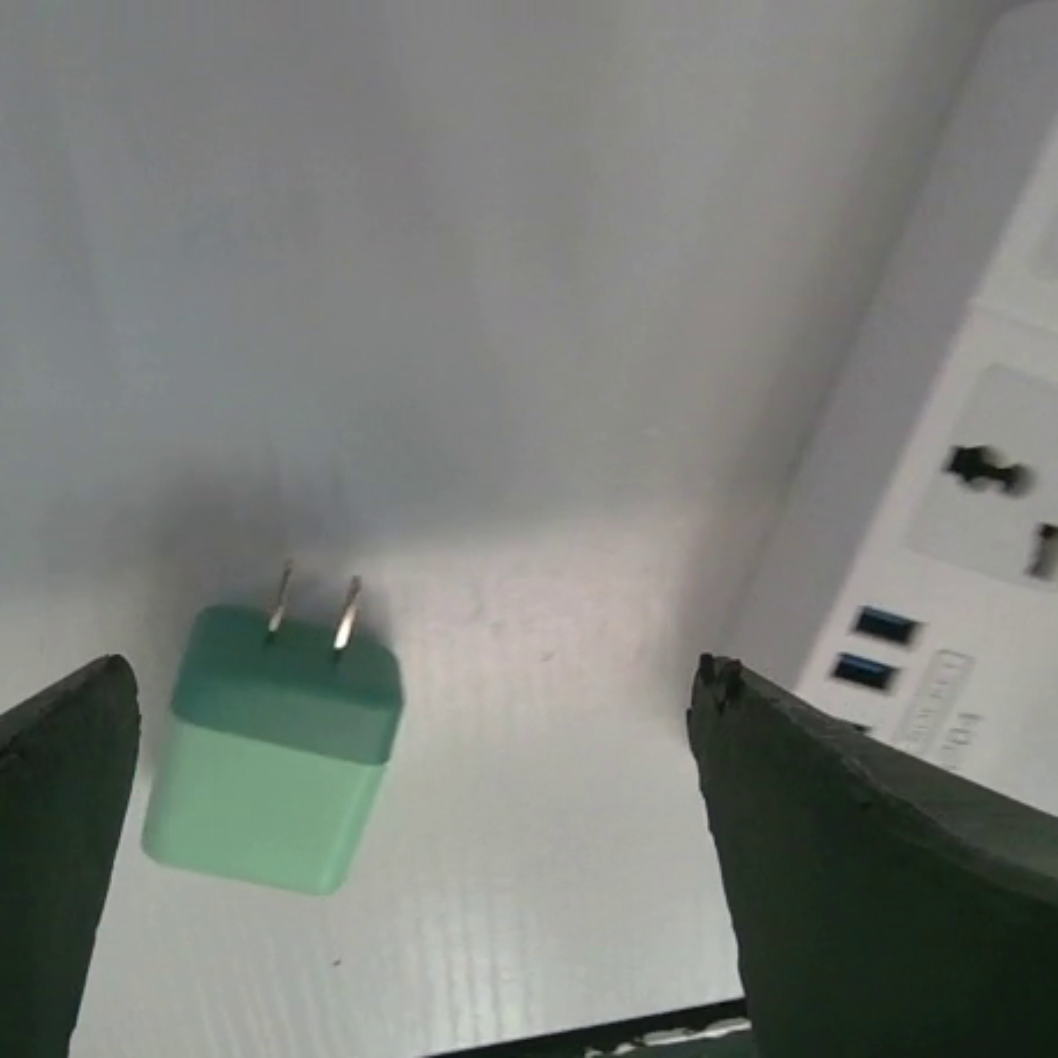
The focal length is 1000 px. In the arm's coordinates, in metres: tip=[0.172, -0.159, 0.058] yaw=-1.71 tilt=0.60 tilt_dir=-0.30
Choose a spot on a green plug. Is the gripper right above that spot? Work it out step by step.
Green plug: at (291, 685)
Spot straight below the gripper: (386, 576)
Offset right in the image: about -0.019 m
Offset up in the image: about -0.013 m
Image right, in the arm's axes = (cos(yaw), sin(yaw)) = (cos(-1.71), sin(-1.71)) = (-0.139, -0.990)
Image up, in the arm's axes = (-sin(yaw), cos(yaw)) = (0.990, -0.139)
Move = offset right * image right + offset up * image up = -0.019 * (-0.139, -0.990) + (-0.013) * (0.990, -0.139) = (-0.010, 0.021) m
Target = tip + move = (0.172, -0.159) + (-0.010, 0.021) = (0.162, -0.138) m
Length of the move = sqrt((-0.010)^2 + 0.021^2) = 0.023 m
Lined up (within 0.02 m)? 0.023 >= 0.02, so no
